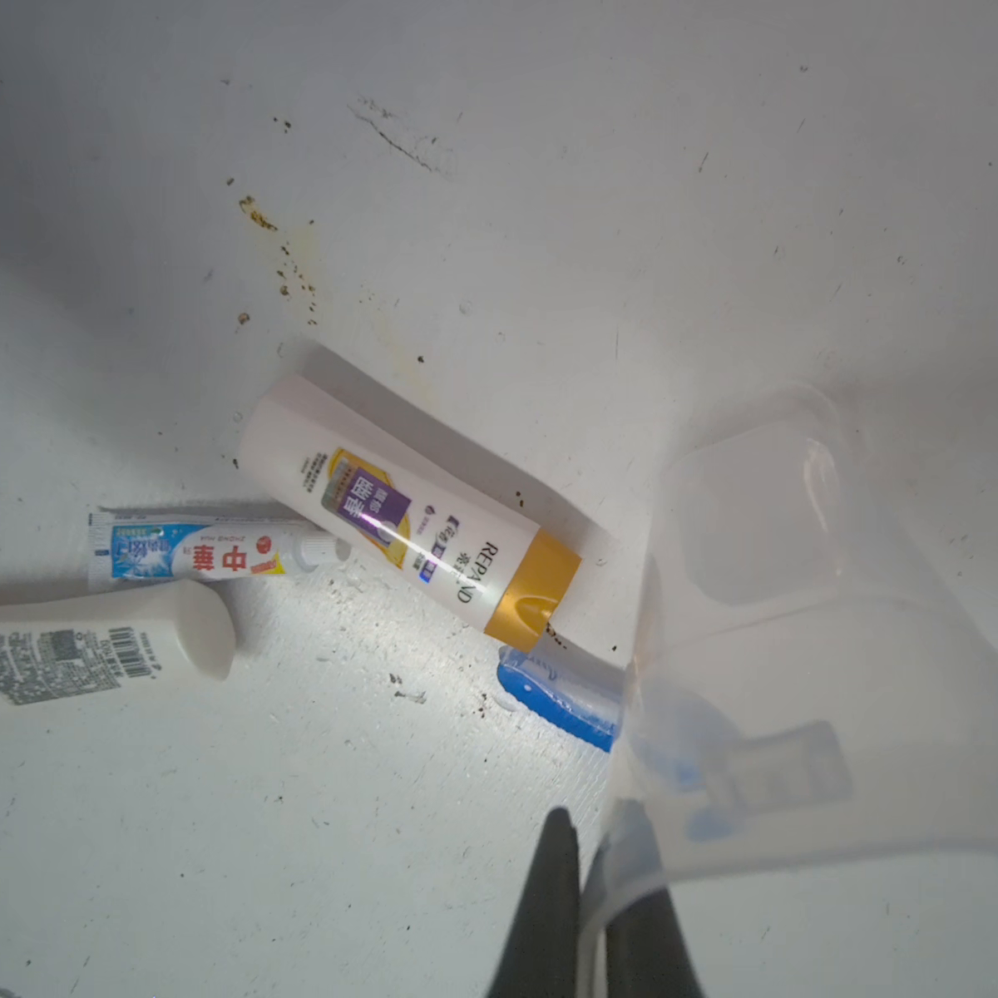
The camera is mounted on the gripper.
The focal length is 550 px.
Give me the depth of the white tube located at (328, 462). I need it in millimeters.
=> 189 mm
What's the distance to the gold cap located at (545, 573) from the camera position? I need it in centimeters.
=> 19.5 cm
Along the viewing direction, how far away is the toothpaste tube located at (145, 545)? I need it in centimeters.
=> 21.6 cm
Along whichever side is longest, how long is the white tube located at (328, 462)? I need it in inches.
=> 4.8 in
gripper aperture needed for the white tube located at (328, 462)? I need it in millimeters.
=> 38 mm
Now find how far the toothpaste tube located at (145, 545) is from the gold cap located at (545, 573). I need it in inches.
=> 6.2 in
